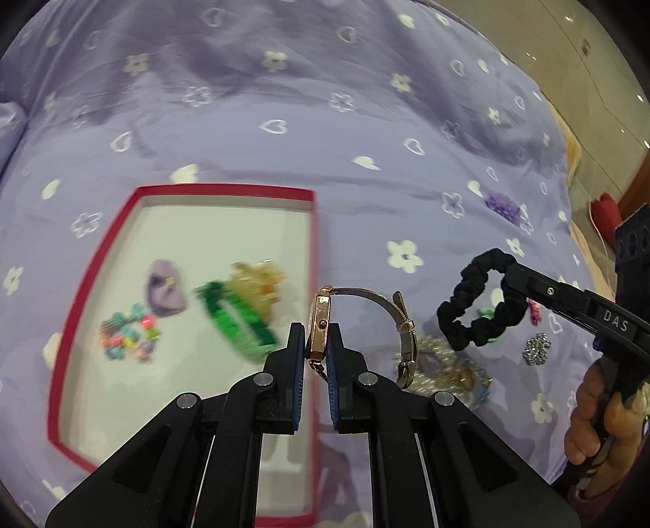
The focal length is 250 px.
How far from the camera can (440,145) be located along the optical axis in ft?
1.343

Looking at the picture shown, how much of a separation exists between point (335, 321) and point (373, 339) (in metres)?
0.036

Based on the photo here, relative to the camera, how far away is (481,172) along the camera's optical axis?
42.5cm

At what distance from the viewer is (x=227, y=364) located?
170mm

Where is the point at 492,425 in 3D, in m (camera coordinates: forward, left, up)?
(0.156, -0.169, -0.149)

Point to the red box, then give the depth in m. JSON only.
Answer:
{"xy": [313, 243], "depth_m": 0.228}

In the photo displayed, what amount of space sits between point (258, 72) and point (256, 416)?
1.472 ft

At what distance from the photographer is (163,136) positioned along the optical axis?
10.97 inches

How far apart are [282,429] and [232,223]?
220 mm

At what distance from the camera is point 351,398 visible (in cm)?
7.2

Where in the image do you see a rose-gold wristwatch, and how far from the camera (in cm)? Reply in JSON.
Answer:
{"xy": [320, 325], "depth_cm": 11.7}

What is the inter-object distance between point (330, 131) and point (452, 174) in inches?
9.35

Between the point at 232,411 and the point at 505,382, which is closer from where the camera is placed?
the point at 232,411

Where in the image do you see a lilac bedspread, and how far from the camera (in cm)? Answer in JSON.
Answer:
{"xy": [325, 121], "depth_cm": 35.1}

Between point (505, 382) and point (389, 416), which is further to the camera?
point (505, 382)

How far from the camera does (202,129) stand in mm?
298

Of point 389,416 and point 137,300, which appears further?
point 137,300

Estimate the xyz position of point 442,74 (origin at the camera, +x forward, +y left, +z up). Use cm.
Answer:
(34.5, -26.0, 39.1)

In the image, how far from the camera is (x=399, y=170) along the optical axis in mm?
337

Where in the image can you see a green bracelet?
[235, 320]

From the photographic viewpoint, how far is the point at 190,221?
0.799ft
